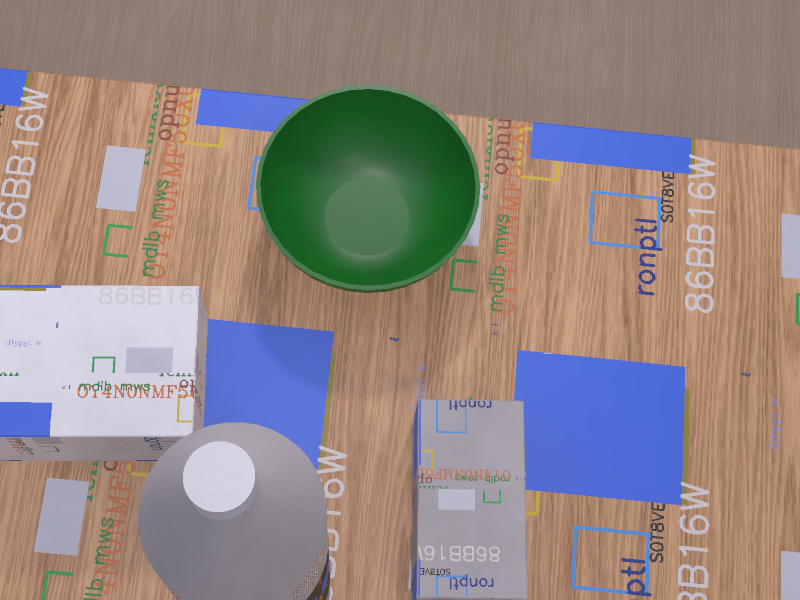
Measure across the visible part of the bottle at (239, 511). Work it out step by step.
Real size ~ 8.7 cm
Endpoints: (138, 511), (326, 511)
Apparent size = 326 - 138 = 188 px
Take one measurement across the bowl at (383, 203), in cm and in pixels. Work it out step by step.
Real size ~ 14.1 cm
Endpoints: (292, 112), (443, 263)
Apparent size = sqrt((443 - 292)**2 + (263 - 112)**2) = 214 px
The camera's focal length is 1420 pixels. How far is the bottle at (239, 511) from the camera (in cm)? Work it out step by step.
Depth = focal length * real size / apparent size = 1420 * 8.7 / 188 = 65.7 cm
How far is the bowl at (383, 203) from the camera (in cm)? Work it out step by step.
Depth = focal length * real size / apparent size = 1420 * 14.1 / 214 = 93.6 cm
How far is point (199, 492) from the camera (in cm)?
58.6
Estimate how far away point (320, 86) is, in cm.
178.0
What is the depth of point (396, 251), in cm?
95.6
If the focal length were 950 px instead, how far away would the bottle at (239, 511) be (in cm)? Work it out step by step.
Depth = focal length * real size / apparent size = 950 * 8.7 / 188 = 44.0 cm
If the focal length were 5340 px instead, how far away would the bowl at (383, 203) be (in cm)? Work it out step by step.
Depth = focal length * real size / apparent size = 5340 * 14.1 / 214 = 351.8 cm
